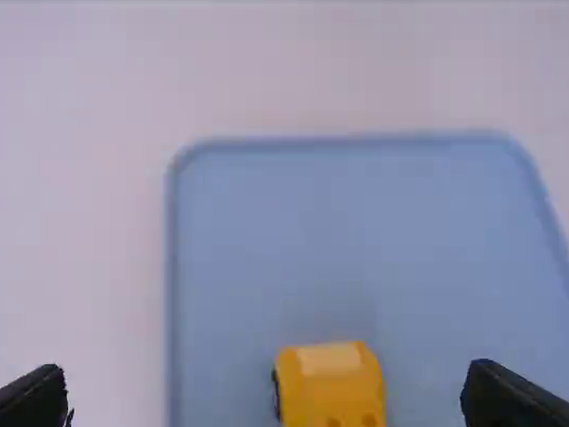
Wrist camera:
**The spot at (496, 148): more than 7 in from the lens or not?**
yes

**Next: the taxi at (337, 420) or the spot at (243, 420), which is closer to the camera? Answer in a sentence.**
The taxi at (337, 420) sits closer.

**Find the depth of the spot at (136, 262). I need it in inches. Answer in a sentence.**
That's 10.4 in.

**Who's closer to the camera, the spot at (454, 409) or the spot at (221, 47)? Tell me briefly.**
The spot at (454, 409), by the look of it.

